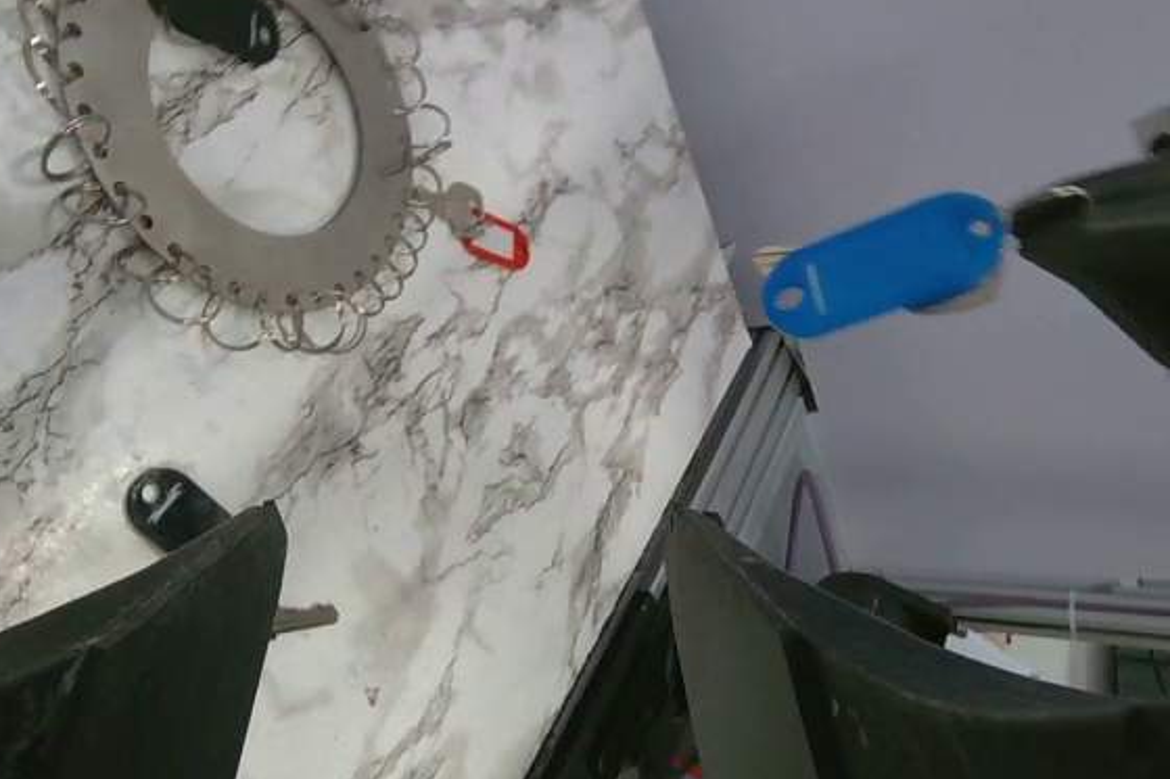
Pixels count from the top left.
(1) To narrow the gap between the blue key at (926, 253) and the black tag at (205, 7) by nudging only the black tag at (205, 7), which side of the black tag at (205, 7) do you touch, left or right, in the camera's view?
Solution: left
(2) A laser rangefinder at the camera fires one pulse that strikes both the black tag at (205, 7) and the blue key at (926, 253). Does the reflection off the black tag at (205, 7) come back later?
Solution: yes
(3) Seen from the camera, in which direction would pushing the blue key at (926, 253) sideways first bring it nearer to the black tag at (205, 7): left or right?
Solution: left
